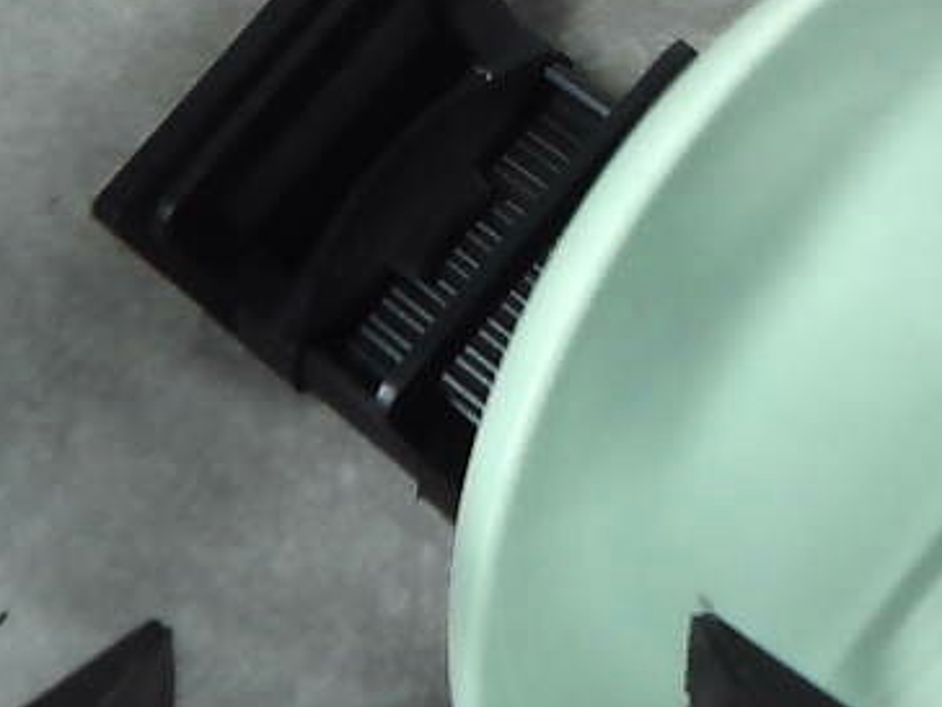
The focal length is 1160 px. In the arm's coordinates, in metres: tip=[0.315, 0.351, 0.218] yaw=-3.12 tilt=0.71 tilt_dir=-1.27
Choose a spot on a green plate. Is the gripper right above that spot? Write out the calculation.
Green plate: pixel (842, 330)
Going straight down, the gripper lands at: (501, 682)
Offset right in the picture ≈ 0.056 m
Offset up in the picture ≈ 0.065 m
Picture right, in the arm's axes = (cos(yaw), sin(yaw)) = (cos(-3.12), sin(-3.12)) = (-1.000, -0.022)
Picture up, in the arm's axes = (-sin(yaw), cos(yaw)) = (0.022, -1.000)
Move = offset right × picture right + offset up × picture up = 0.056 × (-1.000, -0.022) + 0.065 × (0.022, -1.000) = (-0.055, -0.066) m
New position = tip + move = (0.315, 0.351) + (-0.055, -0.066) = (0.260, 0.285) m
Distance to move = √((-0.055)² + (-0.066)²) = 0.086 m
Lined up (within 0.02 m)? 0.086 ≥ 0.02, so no
